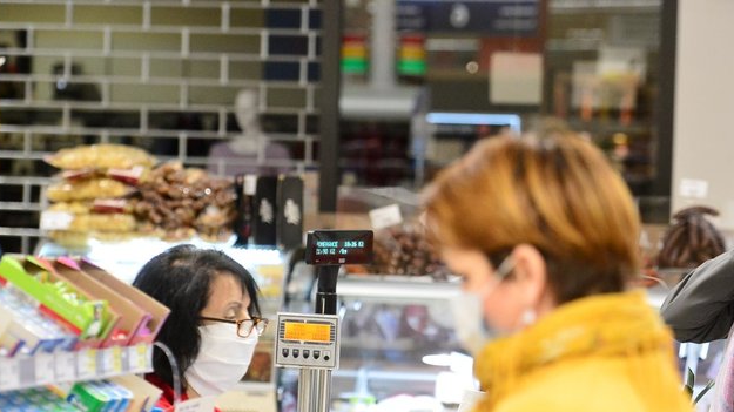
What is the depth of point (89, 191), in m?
10.06
